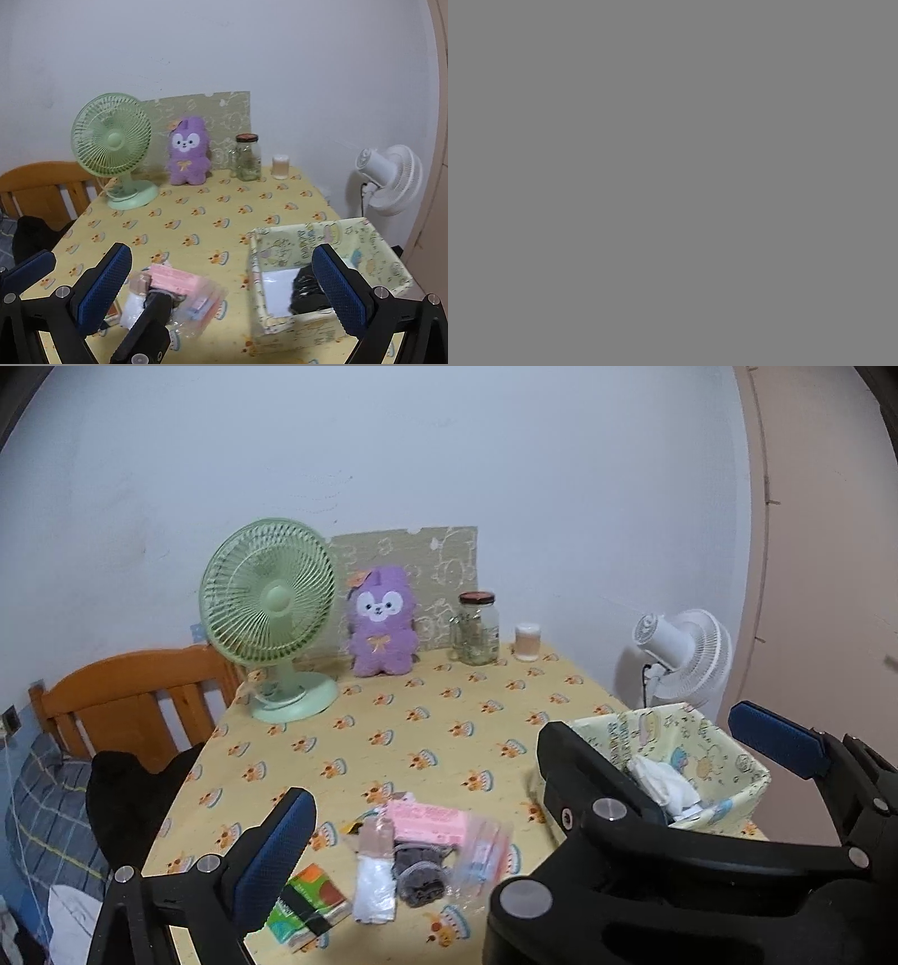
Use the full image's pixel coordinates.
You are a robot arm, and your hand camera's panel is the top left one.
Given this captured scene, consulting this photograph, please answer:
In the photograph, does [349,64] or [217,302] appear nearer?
[217,302]

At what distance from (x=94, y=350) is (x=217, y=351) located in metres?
0.178

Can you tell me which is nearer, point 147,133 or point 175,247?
point 175,247

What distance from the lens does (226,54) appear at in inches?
25.10

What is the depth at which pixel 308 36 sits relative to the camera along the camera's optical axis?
2.001ft

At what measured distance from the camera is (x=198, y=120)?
0.696 metres

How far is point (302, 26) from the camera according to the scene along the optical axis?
1.946 feet

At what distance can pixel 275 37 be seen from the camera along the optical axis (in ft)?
2.015

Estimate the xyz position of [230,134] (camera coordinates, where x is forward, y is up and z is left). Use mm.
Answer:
(751, 167, -24)

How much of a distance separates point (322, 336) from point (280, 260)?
0.144m

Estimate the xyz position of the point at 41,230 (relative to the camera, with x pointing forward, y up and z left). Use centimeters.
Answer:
(67.3, -20.8, 77.4)

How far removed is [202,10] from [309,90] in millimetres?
472

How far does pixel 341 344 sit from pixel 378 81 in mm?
924

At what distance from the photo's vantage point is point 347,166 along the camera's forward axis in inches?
32.20

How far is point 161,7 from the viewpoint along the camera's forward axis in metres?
0.546

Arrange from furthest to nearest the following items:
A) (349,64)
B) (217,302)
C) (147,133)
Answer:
(349,64) > (147,133) > (217,302)

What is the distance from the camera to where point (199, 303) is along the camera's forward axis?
276 mm

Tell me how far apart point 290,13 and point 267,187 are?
622 millimetres

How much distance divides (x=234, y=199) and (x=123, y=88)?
1.760 ft

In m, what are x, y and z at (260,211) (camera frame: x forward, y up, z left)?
(0.526, -0.071, -0.089)

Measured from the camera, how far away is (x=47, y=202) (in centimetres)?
78.1

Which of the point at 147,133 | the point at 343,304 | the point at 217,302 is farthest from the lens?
the point at 147,133

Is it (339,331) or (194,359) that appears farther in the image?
(194,359)
